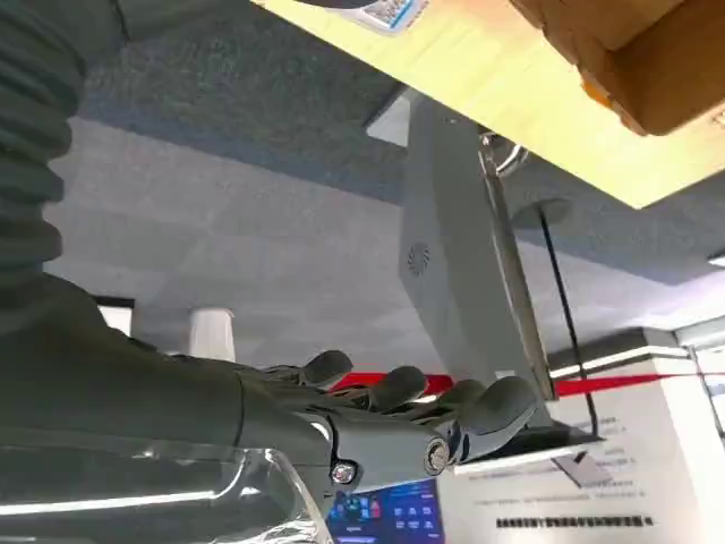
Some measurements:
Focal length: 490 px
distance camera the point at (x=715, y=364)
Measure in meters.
Roughly 5.076 m from the viewpoint.

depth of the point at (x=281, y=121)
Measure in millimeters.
Maybe 1508 mm.

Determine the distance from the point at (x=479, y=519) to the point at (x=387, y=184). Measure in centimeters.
Close to 490.6 cm.

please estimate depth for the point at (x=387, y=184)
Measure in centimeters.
The point at (x=387, y=184) sits about 190.3 cm away.

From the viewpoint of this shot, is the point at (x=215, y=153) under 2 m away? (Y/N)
Y.

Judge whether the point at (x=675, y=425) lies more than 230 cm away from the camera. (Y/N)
Y.

